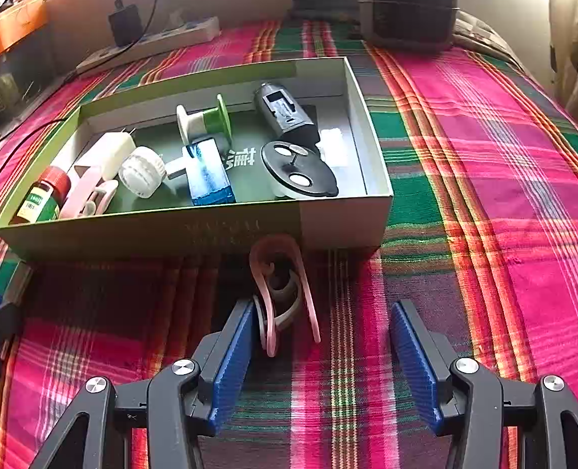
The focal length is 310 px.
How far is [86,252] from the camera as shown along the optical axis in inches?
5.77

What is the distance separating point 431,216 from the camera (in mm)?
149

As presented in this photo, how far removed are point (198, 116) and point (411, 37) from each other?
271 millimetres

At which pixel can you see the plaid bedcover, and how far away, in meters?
(525, 203), 0.148 meters

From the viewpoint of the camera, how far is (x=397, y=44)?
296 millimetres

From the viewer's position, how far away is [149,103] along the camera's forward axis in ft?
0.737

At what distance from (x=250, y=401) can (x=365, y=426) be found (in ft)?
0.147

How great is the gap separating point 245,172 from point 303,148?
0.037 m

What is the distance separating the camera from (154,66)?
1.128ft

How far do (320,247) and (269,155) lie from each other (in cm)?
5.3

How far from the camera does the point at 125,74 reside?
354mm

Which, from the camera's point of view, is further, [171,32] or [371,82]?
[171,32]

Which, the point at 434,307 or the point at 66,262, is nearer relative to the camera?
the point at 434,307

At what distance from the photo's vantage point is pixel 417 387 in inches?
3.11

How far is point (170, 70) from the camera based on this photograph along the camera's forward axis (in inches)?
12.27

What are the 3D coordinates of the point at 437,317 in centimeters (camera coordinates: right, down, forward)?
(6.3, 3.6, 11.8)

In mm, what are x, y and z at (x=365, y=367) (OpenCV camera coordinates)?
(29, 52, 110)

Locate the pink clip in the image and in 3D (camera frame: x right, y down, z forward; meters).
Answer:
(281, 289), at (-0.003, 0.023, 0.127)

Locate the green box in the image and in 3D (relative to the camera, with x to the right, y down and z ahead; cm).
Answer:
[203,233], at (-3.7, 0.0, 13.2)

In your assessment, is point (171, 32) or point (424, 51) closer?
point (424, 51)
